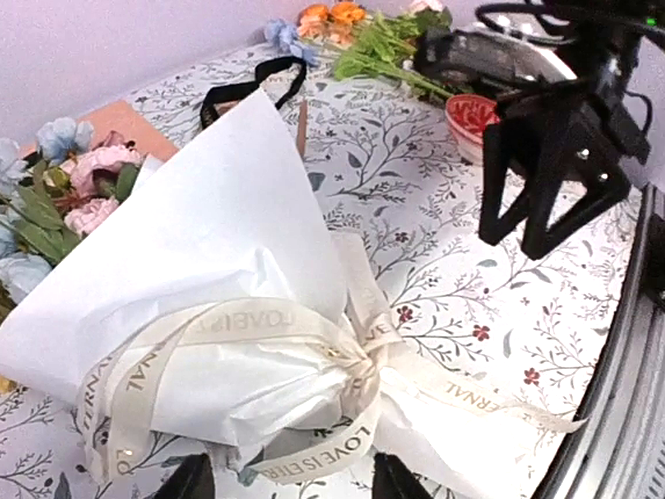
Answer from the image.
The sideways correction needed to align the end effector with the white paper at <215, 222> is 2 inches left.
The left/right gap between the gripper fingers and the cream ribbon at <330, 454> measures 1 inch right.
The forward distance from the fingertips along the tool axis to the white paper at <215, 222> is 8 inches.
